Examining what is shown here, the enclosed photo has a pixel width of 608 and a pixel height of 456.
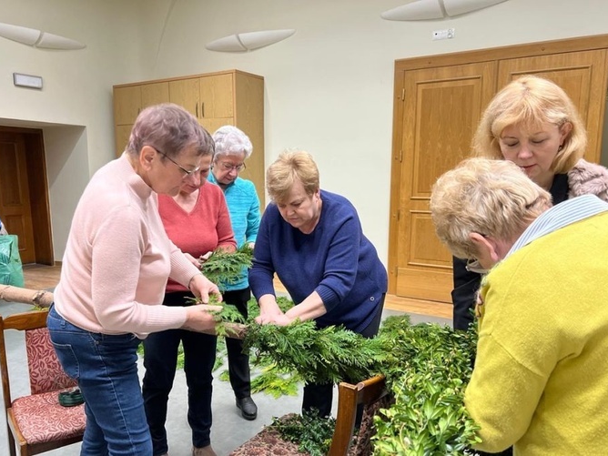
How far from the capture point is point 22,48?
18.5 feet

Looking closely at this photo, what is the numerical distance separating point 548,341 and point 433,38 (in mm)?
4507

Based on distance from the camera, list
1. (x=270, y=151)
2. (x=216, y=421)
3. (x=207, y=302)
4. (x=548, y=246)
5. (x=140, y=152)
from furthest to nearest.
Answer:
1. (x=270, y=151)
2. (x=216, y=421)
3. (x=207, y=302)
4. (x=140, y=152)
5. (x=548, y=246)

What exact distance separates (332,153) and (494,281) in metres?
4.59

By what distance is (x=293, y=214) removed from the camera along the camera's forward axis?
5.23 feet

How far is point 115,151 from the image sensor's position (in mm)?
6773

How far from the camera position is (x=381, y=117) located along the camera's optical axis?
4.95 m

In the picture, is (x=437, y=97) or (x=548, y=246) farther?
(x=437, y=97)

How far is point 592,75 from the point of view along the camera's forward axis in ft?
12.8

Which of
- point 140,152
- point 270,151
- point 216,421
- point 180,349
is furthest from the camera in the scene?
point 270,151

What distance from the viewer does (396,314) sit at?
14.5ft

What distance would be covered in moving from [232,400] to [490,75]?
3.72 meters

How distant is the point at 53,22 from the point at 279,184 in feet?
19.6

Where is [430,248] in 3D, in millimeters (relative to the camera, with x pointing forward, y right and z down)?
(4774, 1351, 225)

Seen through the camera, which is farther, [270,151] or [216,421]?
[270,151]

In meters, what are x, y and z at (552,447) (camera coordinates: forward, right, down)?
(0.82, 0.46, 0.40)

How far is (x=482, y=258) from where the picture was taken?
975 millimetres

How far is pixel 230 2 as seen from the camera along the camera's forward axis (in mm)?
5863

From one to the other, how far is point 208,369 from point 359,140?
367 cm

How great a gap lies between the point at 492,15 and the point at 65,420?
4.70m

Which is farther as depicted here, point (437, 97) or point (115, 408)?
point (437, 97)

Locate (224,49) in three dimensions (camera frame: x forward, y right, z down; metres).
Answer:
(5.95, -1.06, -2.38)

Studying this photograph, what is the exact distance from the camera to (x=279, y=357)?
1351 millimetres
